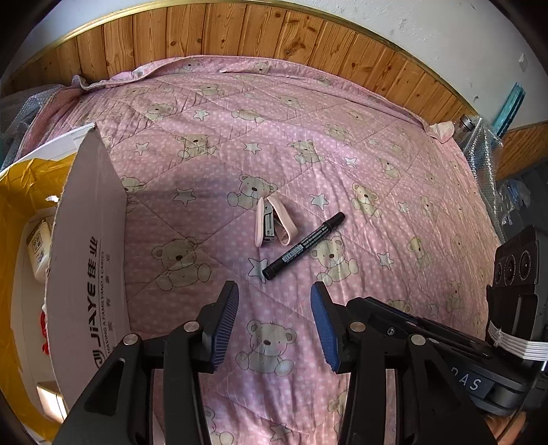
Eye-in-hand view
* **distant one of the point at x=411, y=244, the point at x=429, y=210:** the point at x=429, y=210
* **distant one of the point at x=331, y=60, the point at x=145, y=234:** the point at x=331, y=60
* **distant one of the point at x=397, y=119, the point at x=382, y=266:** the point at x=397, y=119
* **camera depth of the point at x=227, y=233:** 23.8cm
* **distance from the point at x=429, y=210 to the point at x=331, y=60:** 45.3cm
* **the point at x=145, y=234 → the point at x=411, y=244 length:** 38.7cm
